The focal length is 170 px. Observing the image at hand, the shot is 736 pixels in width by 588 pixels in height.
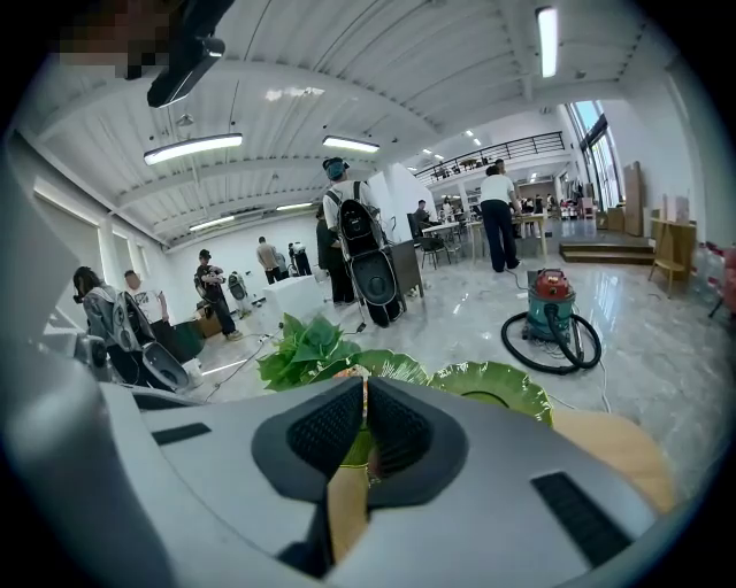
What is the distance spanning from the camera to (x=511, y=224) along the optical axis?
6.311 feet

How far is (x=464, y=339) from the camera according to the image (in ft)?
4.001

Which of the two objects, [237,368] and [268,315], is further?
[268,315]

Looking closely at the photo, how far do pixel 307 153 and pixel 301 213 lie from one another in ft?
8.894

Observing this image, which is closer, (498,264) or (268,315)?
(498,264)

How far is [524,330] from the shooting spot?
955 mm

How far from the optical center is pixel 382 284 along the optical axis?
145.1 centimetres

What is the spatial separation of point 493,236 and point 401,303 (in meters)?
1.664

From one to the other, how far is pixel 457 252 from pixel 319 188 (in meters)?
4.186

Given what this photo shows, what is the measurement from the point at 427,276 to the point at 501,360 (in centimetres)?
219.4

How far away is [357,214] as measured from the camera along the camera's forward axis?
132.7cm

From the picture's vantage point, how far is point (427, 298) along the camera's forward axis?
7.037ft

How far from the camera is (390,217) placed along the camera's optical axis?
181.86 inches

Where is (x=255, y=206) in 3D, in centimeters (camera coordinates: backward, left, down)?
(-405.6, 307.7, -238.4)

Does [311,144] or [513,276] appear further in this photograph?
[311,144]

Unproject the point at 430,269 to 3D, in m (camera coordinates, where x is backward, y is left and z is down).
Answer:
(-3.294, -1.264, -0.444)

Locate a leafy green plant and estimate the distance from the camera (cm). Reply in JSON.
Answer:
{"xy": [305, 343], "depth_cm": 31.3}

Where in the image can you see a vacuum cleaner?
[553,304]

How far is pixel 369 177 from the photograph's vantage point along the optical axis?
14.674ft
